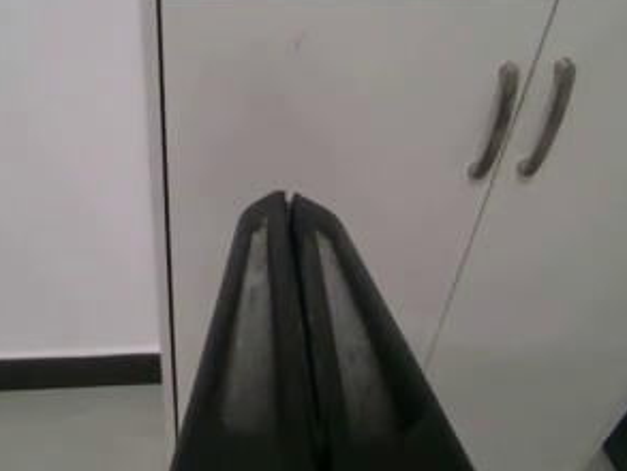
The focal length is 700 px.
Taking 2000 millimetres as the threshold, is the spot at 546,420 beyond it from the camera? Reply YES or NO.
NO

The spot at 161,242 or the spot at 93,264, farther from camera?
the spot at 93,264

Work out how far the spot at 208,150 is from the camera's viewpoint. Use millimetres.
The spot at 208,150 sits about 443 millimetres away.

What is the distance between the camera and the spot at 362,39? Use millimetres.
Its depth is about 417 millimetres.

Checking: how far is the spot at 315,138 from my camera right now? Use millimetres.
Somewhere near 458 millimetres.

